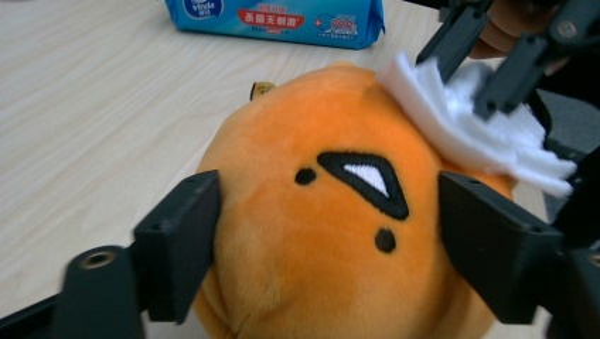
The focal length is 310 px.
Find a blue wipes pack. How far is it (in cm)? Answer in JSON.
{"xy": [327, 23], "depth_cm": 28.8}
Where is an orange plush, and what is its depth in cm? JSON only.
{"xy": [331, 269], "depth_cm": 7.2}
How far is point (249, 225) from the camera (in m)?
0.08
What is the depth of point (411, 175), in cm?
8.6
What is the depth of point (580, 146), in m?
1.22
